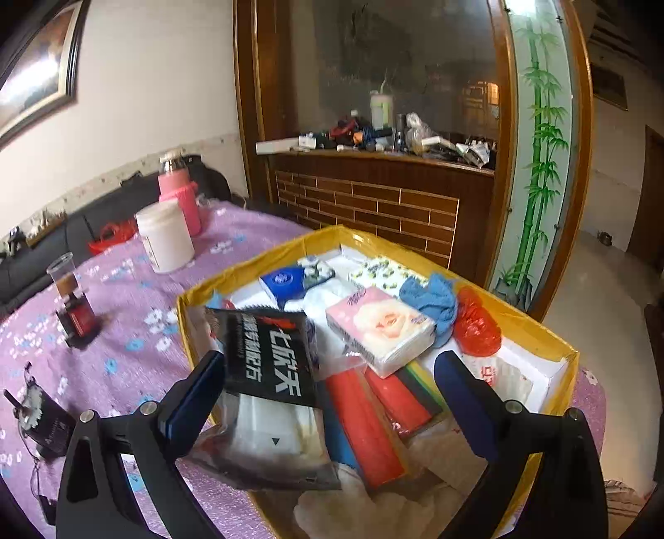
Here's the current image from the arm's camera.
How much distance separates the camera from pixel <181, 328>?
20.0 cm or so.
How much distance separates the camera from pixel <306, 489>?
8.1 cm or so.
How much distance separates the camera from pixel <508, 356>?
18.4 cm or so.
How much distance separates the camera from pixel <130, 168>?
112.9 cm or so.
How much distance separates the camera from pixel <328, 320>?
21.2 cm or so.
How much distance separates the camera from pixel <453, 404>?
8.4 cm or so.
